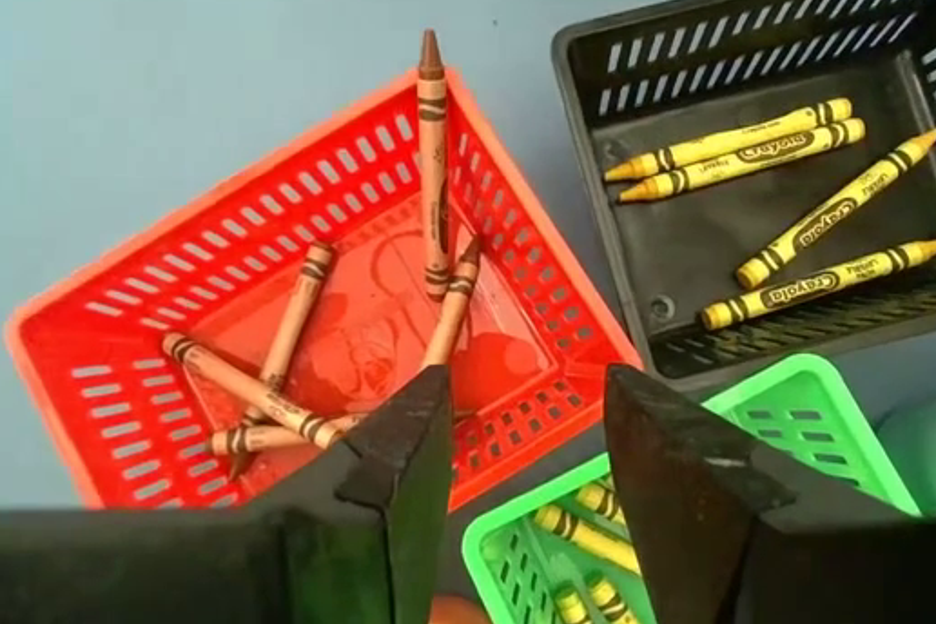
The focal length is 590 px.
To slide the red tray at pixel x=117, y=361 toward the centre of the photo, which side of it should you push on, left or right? Left.
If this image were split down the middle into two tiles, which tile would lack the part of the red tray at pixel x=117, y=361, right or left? Right.
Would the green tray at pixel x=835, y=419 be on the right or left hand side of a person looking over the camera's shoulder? Right.
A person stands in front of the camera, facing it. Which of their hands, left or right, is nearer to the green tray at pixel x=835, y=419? Left.
